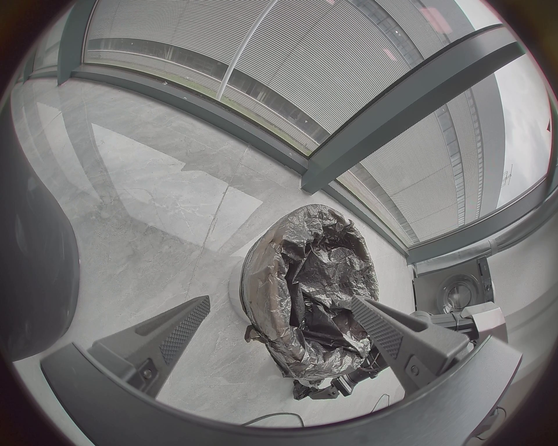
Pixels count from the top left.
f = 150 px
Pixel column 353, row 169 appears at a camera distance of 25.9 inches.
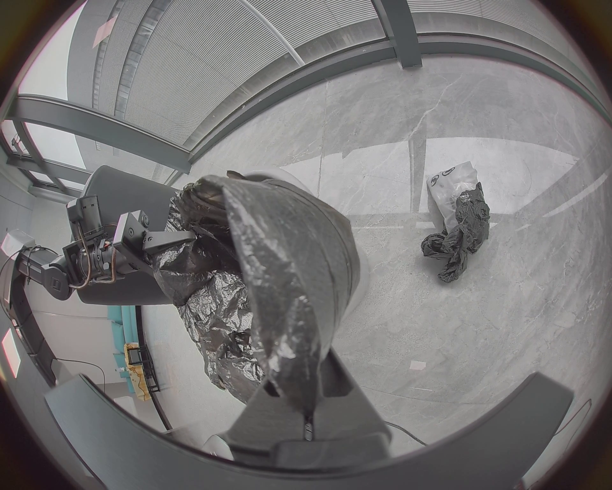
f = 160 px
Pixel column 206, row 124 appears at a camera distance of 30.5 inches.
